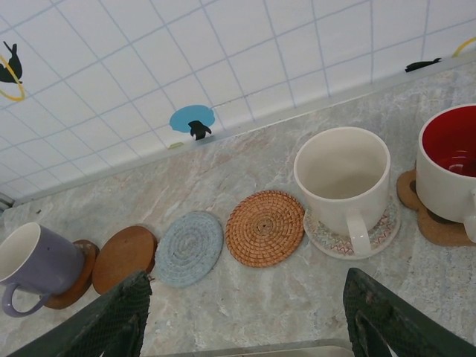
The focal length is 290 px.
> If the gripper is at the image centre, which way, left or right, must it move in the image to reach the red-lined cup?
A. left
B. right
B
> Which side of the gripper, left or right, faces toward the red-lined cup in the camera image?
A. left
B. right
B
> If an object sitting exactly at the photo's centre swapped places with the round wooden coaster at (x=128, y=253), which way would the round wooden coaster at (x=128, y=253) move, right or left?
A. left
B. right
B
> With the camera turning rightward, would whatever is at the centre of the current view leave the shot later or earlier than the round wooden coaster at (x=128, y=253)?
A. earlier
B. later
B
